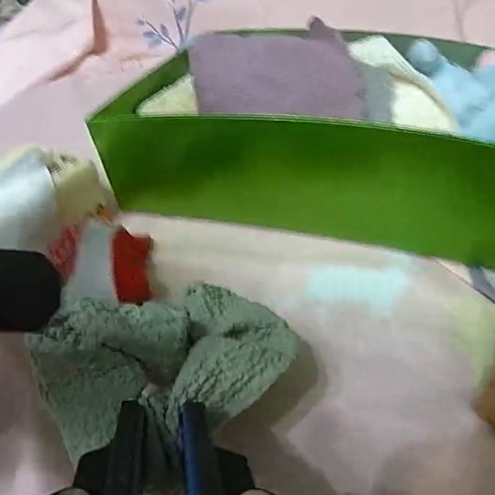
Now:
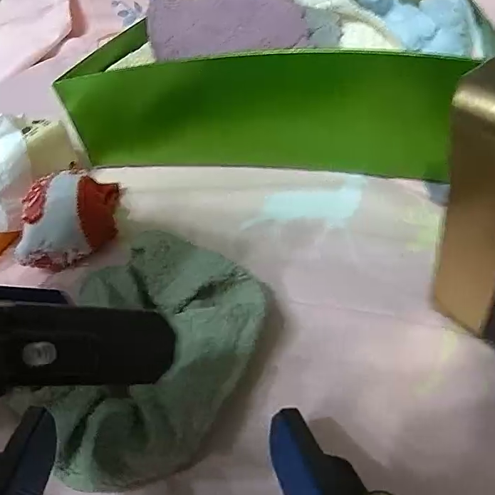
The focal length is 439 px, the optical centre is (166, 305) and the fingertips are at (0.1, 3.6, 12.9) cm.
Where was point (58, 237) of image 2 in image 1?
[89, 298]
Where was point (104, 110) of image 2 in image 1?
[137, 154]
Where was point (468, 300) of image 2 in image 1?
out of view
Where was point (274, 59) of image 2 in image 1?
[333, 129]
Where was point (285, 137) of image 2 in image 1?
[330, 206]
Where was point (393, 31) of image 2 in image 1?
[446, 99]
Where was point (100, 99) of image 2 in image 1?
[134, 142]
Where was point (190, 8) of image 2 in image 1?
[237, 51]
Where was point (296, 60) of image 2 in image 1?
[356, 133]
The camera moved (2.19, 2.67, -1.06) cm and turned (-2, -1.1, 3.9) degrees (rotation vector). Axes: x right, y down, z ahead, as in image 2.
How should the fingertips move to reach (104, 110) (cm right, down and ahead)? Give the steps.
Match in image 1: (137, 154)
Lens distortion: too large to triangulate
Estimated depth ≈ 25.1 cm
Right of the camera ≈ -3.9 cm
Down from the camera ≈ -12.1 cm
Offset = (right, down, depth) − fingertips = (-3.9, -12.1, 25.1) − (0.1, 3.6, 12.9) = (-4.0, -15.7, 12.2) cm
Is that point where the fingertips would close? no
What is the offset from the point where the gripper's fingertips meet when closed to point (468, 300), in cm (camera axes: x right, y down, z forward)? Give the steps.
Match in image 1: out of view, so can't triangulate
Estimated depth ≈ 12.2 cm
Right of the camera ≈ 10.1 cm
Down from the camera ≈ -0.2 cm
Offset = (right, down, depth) − fingertips = (10.1, -0.2, 12.2) − (0.1, 3.6, 12.9) = (10.0, -3.8, -0.7) cm
Is that point where the fingertips would close? no
